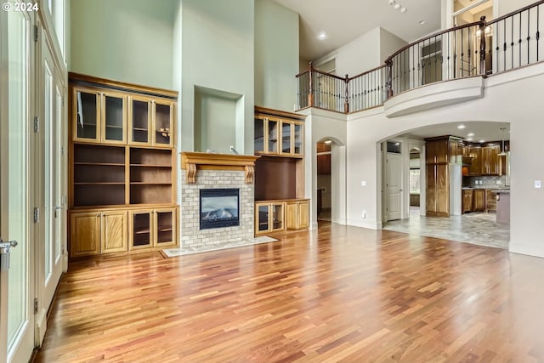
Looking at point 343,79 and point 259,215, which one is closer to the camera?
point 259,215

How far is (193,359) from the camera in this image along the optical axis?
6.31 ft

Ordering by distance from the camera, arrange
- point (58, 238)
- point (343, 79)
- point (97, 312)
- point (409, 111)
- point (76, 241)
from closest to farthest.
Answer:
point (97, 312)
point (58, 238)
point (76, 241)
point (409, 111)
point (343, 79)

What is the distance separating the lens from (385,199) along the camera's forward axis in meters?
8.31

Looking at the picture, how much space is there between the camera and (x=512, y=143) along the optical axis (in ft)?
15.8

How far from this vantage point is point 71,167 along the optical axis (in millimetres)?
4504

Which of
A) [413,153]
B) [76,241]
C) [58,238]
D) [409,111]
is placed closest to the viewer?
[58,238]

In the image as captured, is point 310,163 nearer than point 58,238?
No

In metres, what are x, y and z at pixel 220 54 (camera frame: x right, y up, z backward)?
(-1.04, 2.56, -5.54)

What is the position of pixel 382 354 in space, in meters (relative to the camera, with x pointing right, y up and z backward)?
(0.80, -1.25, -1.98)

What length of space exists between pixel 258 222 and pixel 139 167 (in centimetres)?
271

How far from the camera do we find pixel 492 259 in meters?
4.34

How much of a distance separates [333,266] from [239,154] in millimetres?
3039

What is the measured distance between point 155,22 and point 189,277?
16.2 feet

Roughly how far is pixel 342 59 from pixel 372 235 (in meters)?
5.89

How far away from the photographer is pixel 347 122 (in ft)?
25.5

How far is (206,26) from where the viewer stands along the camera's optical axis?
5.38m

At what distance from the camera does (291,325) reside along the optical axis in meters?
2.38

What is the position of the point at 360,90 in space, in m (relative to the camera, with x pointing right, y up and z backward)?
(2.64, 2.70, -8.12)

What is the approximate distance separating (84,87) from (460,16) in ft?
27.4

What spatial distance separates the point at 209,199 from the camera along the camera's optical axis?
5.45 m

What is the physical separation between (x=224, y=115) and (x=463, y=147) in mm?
9175

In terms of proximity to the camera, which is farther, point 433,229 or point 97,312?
point 433,229
